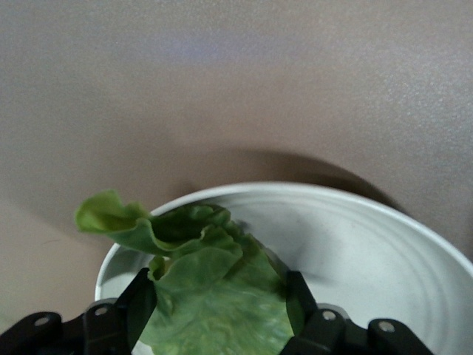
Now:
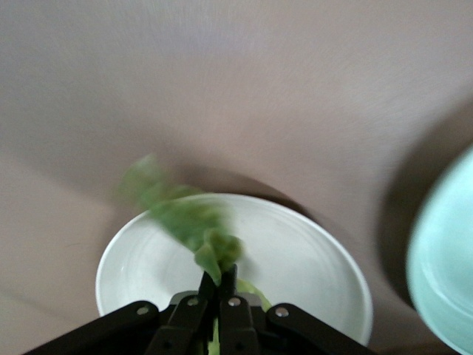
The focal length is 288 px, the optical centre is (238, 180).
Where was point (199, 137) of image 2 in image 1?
[212, 86]
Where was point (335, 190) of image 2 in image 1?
[430, 171]
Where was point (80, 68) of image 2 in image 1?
out of view
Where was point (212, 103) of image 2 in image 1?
[231, 25]
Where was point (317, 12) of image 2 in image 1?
out of view
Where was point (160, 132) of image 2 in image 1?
[152, 79]
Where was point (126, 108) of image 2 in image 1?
[98, 42]
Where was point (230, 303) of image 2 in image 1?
on the gripper
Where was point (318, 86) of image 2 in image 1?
out of view
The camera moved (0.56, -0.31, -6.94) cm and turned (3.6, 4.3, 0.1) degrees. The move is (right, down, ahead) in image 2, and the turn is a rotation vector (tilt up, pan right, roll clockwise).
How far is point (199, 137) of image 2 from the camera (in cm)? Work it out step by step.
Same point in image 1: (212, 86)
Lens distortion: small
Without the rotation = (212, 86) rotated by (-3.6, -4.3, -0.1) degrees = (191, 105)
Disparity in y = 105 − 137 = -32 px
Pixels from centre = 105 − 180 = -75 px
Depth = (focal length × move down − pixels from centre × move ahead) / disparity = (288 × (-0.31) − (-75) × (-6.94)) / (-32) = (-89.28 − 520.5) / (-32) = -609.78 / (-32) = 19.1 cm
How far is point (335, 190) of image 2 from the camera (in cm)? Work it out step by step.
Same point in image 1: (430, 171)
Lens distortion: small
Without the rotation = (430, 171) rotated by (-3.6, -4.3, -0.1) degrees = (400, 189)
Disparity in x = 400 − 335 = 65 px
Pixels from centre = 400 − 238 = 162 px
Depth = (focal length × move right − pixels from centre × move ahead) / disparity = (288 × 0.56 − 162 × (-6.94)) / 65 = (161.28 − (-1124.28)) / 65 = 1285.56 / 65 = 19.8 cm
